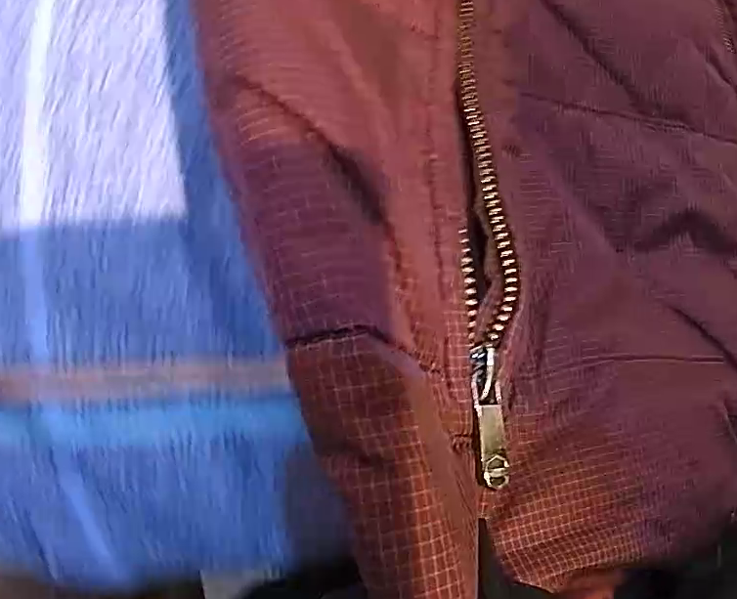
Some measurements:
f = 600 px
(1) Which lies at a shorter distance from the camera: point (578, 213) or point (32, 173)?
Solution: Point (32, 173).
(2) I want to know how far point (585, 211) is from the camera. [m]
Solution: 0.182 m.
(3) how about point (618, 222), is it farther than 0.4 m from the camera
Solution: No.
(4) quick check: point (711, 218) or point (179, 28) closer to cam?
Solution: Point (179, 28).
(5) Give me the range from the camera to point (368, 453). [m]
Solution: 0.084 m.
